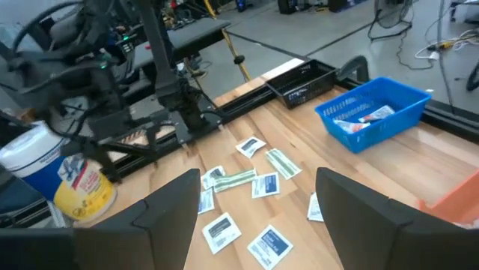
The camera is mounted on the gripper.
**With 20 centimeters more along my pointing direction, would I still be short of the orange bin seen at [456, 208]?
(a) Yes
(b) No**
b

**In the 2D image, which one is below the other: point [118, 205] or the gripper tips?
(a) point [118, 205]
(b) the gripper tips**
a

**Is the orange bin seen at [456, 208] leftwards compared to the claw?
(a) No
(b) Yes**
a

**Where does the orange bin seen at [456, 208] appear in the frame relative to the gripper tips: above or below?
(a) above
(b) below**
b

